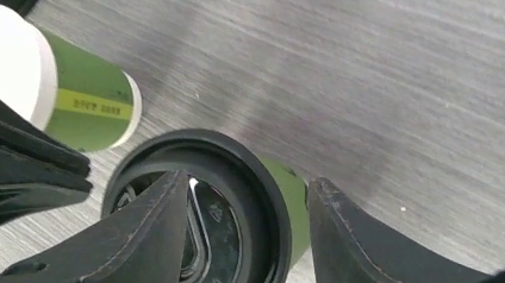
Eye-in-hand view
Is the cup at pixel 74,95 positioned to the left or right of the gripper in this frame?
Left!
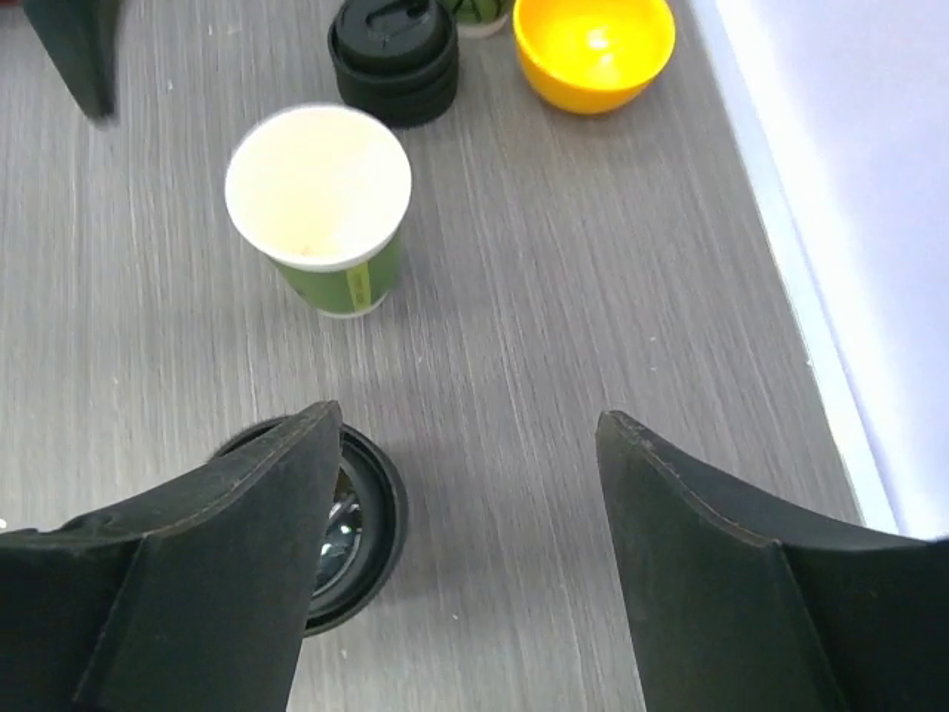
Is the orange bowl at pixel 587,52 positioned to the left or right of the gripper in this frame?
Right!
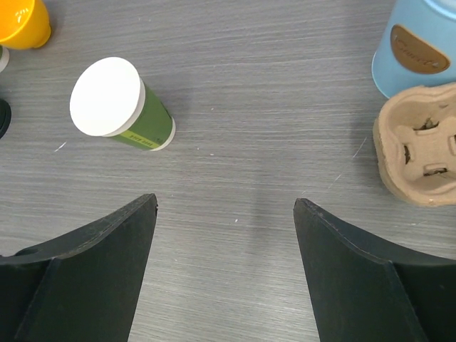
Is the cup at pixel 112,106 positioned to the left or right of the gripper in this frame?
Left!
